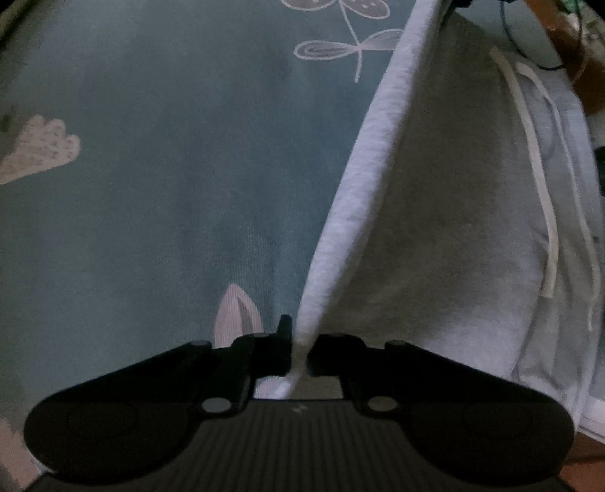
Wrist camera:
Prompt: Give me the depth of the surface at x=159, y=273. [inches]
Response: 6 inches.

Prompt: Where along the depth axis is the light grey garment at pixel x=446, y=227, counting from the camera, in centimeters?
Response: 17 centimeters.

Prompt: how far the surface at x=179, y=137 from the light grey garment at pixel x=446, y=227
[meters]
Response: 0.18 meters.

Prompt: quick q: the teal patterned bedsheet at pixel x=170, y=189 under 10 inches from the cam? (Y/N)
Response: Y.

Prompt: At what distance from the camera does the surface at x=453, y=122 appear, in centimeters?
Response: 17 centimeters.

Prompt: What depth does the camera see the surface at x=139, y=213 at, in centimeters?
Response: 15 centimeters.

